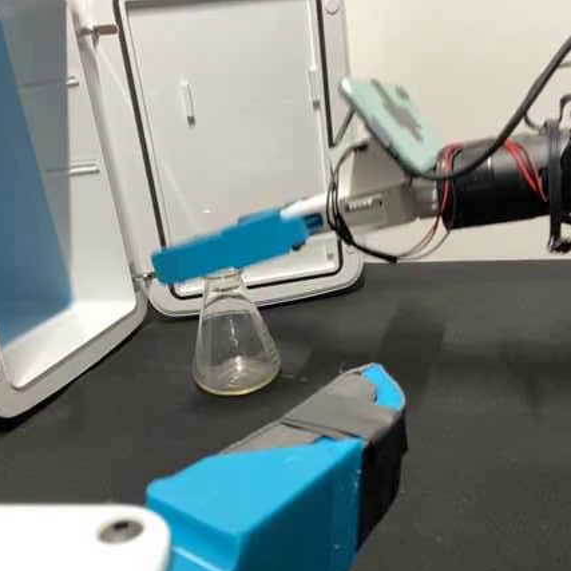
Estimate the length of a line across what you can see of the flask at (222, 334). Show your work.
Real size ≈ 6.6 cm
Opposite edges: (197, 334), (270, 334)
Size in the image = 270 - 197 = 73 px
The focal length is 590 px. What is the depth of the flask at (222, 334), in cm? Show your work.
Depth = focal length × real size / size in the image = 590 × 6.6 / 73 = 53.3 cm
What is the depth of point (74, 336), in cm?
63.0
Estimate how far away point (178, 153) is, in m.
0.67
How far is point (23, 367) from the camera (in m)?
0.57
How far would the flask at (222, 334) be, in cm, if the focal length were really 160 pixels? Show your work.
Depth = focal length × real size / size in the image = 160 × 6.6 / 73 = 14.5 cm
